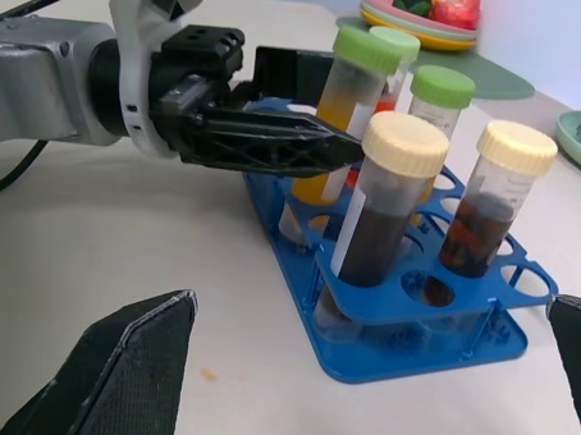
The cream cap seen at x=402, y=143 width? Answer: 3 cm
